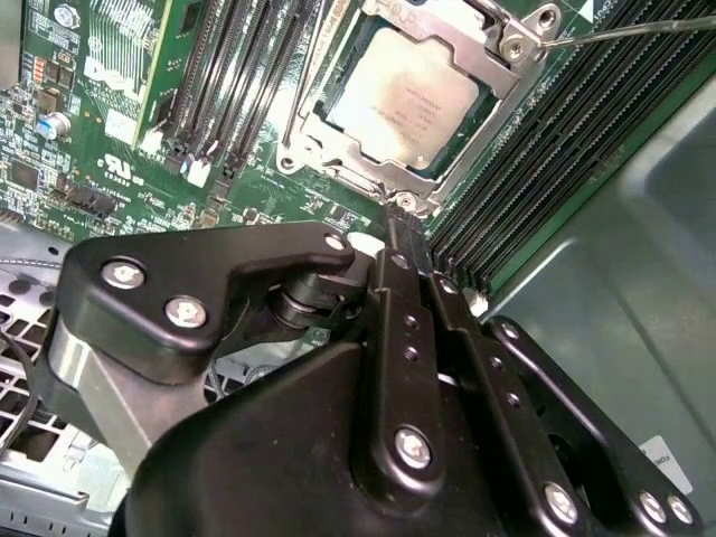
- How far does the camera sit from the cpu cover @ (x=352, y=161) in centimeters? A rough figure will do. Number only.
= 18
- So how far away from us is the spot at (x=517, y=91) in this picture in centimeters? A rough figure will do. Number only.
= 16
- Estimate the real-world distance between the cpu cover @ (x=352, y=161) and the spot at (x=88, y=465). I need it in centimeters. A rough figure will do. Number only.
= 17
